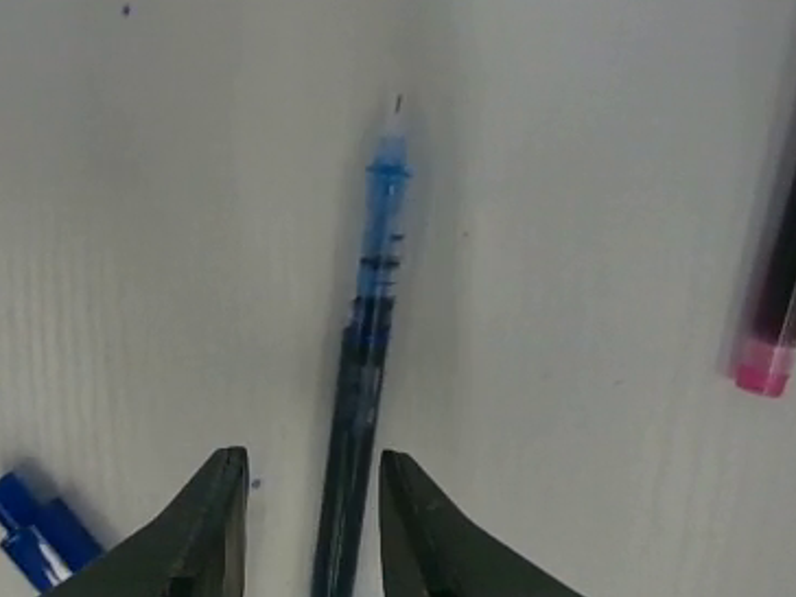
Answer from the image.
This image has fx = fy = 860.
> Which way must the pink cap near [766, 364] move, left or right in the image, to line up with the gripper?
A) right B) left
B
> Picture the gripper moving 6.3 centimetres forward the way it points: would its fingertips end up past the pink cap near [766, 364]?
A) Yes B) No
A
